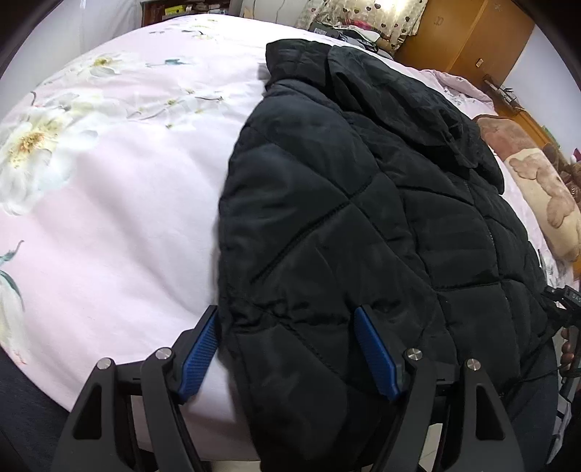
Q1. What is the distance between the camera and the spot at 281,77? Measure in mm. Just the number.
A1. 188

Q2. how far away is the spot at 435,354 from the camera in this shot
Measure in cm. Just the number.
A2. 10.1

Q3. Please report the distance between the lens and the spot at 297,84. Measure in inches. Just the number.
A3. 7.0

